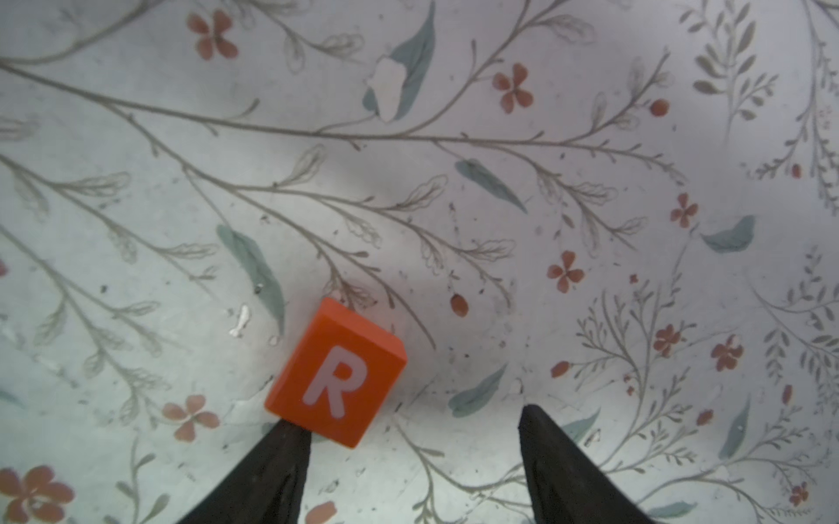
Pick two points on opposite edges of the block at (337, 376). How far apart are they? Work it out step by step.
Physical span: about 2.9 cm
Edges: (294, 351), (382, 403)
Span in the image = sqrt((382 - 294)^2 + (403 - 351)^2) = 102 px
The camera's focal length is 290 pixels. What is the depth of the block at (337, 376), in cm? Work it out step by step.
Distance = focal length * physical span / span in the image = 290 * 2.9 / 102 = 8.2 cm
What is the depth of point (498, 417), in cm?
11.3
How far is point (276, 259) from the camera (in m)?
0.090
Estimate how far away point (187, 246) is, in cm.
8.5
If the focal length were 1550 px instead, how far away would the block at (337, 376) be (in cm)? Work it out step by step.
Distance = focal length * physical span / span in the image = 1550 * 2.9 / 102 = 44.1 cm
